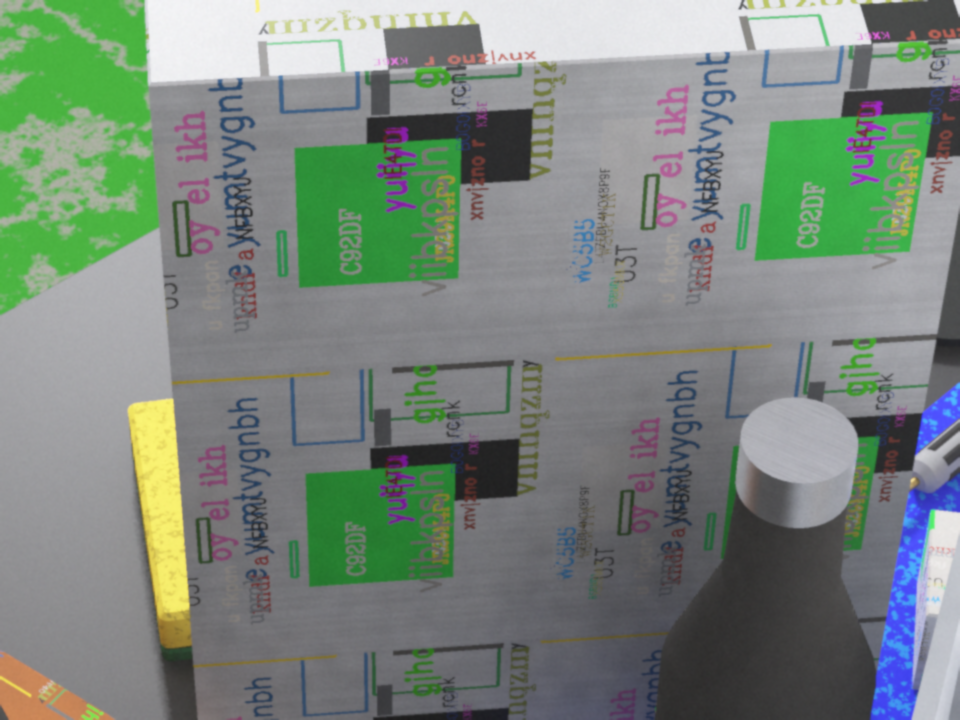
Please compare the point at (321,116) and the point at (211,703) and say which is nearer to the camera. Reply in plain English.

Looking at the point at (321,116) and the point at (211,703), what sits nearer the lens is the point at (321,116).

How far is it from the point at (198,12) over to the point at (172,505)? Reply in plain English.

The segment joining the point at (198,12) and the point at (172,505) has a length of 300 millimetres.

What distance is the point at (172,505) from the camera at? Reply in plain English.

The point at (172,505) is at a depth of 1037 millimetres.

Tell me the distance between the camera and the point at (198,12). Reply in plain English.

The point at (198,12) appears at a camera distance of 773 millimetres.

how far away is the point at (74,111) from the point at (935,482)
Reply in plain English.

The Euclidean distance from the point at (935,482) to the point at (74,111) measures 1414 millimetres.

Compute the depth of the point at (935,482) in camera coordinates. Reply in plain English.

Along the camera's viewing axis, the point at (935,482) is 1067 millimetres out.

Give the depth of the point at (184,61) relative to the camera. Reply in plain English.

The point at (184,61) is at a depth of 760 millimetres.

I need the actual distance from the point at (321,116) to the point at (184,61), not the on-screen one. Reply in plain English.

Between the point at (321,116) and the point at (184,61), the distance is 37 millimetres.

